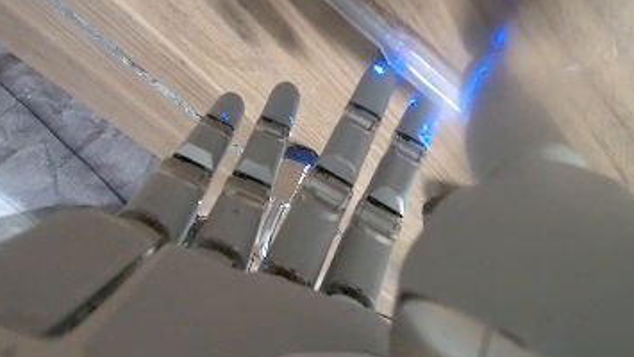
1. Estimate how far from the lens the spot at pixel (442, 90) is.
15.2 cm
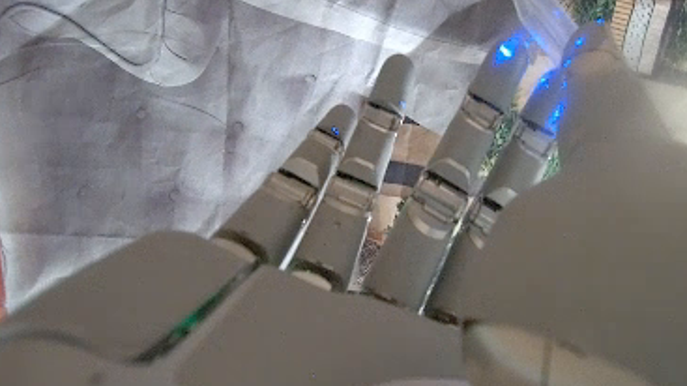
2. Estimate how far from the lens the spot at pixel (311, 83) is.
53.4 cm
